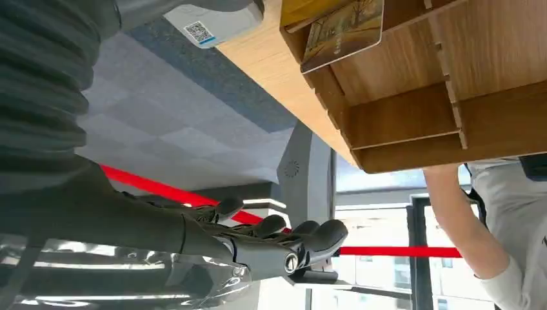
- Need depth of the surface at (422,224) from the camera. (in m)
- 3.193 meters from the camera.
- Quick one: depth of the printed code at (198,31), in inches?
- 10.9 inches from the camera.
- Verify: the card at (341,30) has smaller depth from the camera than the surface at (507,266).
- Yes.
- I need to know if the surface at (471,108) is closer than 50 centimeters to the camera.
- Yes.
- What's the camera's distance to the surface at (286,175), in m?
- About 1.433 meters.
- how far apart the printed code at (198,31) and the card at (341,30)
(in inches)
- Just about 6.3 inches.
